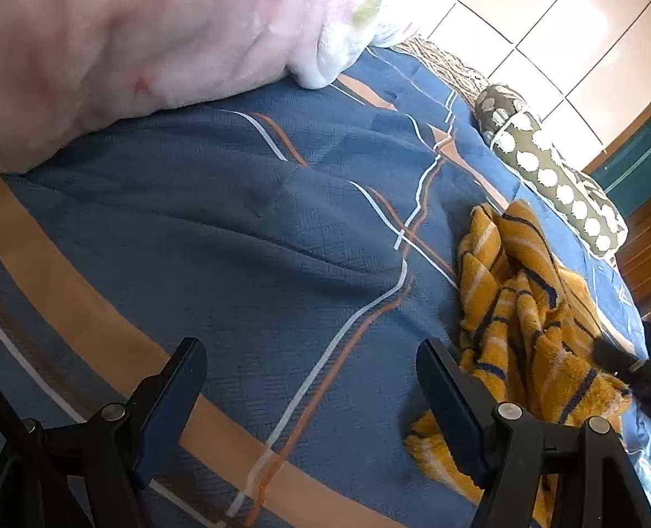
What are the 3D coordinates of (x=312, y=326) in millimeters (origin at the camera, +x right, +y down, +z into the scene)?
(-6, 30, 161)

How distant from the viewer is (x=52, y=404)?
8.2cm

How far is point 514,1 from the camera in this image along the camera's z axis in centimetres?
121.0

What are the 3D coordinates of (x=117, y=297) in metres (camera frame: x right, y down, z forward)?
(-0.084, 0.014, 0.118)

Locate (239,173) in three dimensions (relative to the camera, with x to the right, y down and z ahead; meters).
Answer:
(-0.047, -0.049, 0.176)

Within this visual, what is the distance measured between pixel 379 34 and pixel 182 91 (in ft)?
1.12

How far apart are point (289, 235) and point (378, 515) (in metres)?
0.15

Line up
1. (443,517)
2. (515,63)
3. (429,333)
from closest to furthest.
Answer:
(443,517) → (429,333) → (515,63)

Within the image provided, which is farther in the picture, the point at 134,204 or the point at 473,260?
the point at 473,260

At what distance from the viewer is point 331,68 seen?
25.2cm

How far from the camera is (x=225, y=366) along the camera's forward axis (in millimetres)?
130

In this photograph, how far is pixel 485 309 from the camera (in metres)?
0.21

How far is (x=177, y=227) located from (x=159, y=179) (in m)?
0.03

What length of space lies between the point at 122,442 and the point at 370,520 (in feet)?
0.39

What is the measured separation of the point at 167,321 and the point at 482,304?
0.647ft

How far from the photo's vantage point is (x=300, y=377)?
5.72 inches

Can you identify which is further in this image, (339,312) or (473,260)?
(473,260)

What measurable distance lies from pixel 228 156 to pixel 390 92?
0.29 meters

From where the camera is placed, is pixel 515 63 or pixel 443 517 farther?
pixel 515 63

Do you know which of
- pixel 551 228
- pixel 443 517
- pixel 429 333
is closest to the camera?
pixel 443 517

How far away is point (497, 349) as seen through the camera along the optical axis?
18.5 cm

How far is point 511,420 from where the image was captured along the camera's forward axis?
6.7cm

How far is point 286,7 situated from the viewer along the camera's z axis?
157mm
